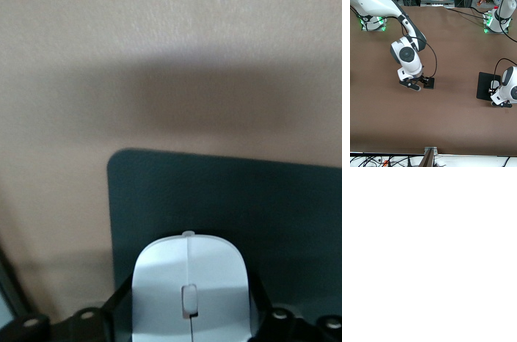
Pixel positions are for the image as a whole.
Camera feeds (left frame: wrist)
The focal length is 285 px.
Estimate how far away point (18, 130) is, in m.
0.122
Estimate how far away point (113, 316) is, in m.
0.115
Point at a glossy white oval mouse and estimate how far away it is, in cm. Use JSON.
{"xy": [189, 301], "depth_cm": 13.1}
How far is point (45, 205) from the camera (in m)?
0.137
